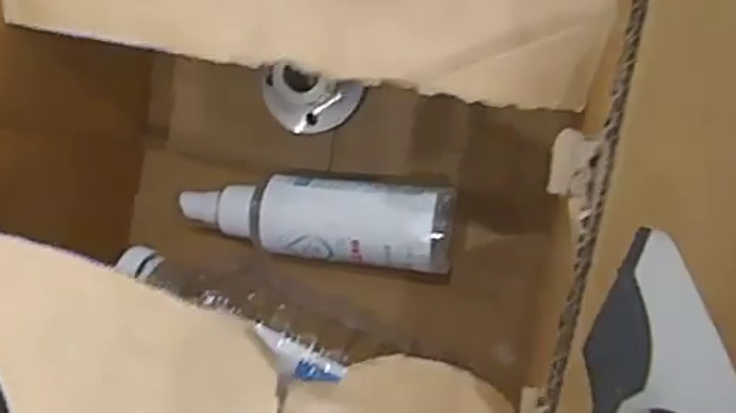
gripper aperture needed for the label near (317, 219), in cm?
3.8 cm
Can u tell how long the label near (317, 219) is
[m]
0.086 m
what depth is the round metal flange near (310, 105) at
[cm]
36.3 cm
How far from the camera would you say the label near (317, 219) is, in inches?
13.2 in
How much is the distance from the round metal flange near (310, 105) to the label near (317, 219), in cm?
6.4 cm
